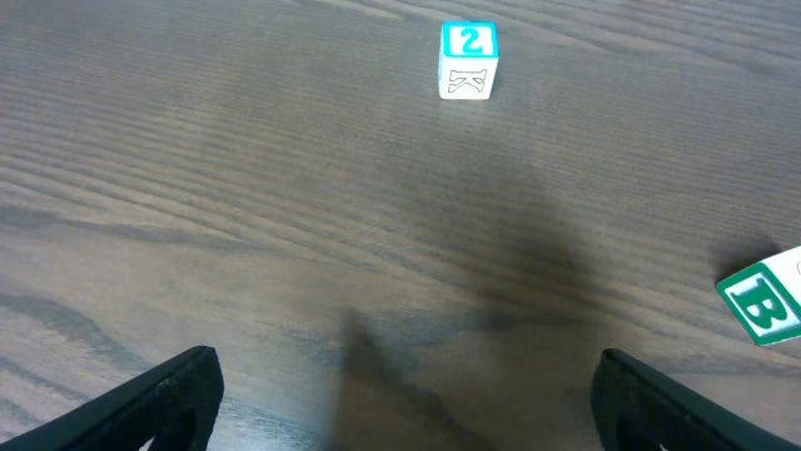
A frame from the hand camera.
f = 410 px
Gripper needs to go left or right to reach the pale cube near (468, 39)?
Right.
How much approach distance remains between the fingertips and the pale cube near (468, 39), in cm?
~16.9 cm.
